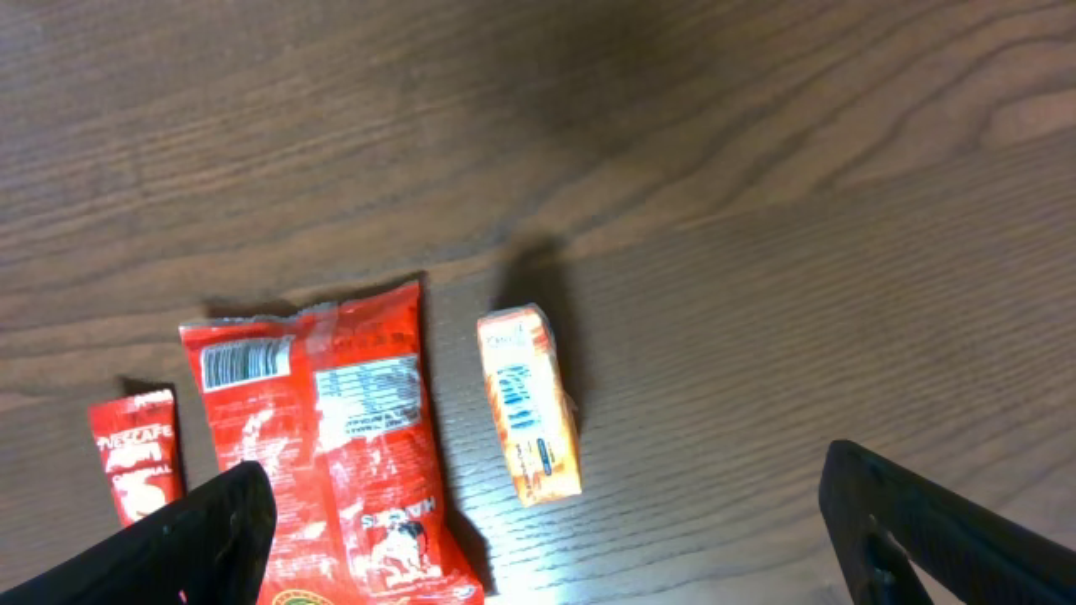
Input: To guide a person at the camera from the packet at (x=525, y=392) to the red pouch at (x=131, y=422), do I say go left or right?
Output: left
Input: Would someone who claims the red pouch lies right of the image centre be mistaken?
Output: yes
